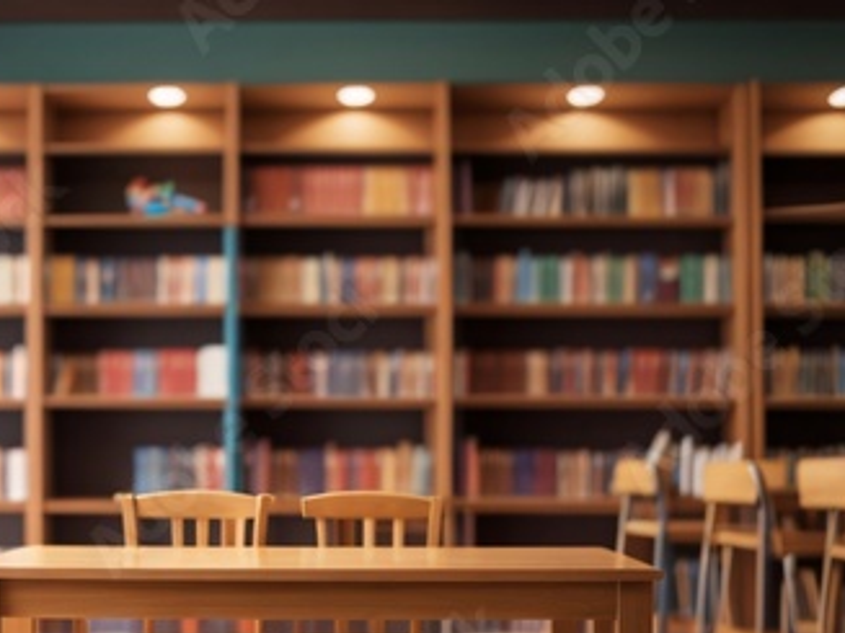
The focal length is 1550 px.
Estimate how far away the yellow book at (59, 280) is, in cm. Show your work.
Edges: (61, 254), (61, 305)
True size: about 21.6 cm
Apparent size = 305 - 254 = 51 px
Depth = focal length * true size / apparent size = 1550 * 21.6 / 51 = 656.5 cm
